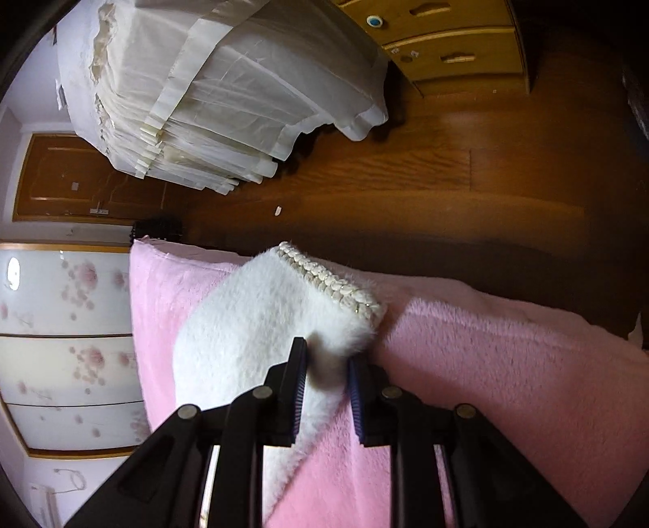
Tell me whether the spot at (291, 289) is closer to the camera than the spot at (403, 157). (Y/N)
Y

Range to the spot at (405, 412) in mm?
around 66 mm

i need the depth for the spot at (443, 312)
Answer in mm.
around 97 mm

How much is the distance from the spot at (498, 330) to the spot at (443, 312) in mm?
around 26 mm

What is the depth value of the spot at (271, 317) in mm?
around 144 mm

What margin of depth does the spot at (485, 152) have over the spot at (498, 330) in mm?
around 366 mm

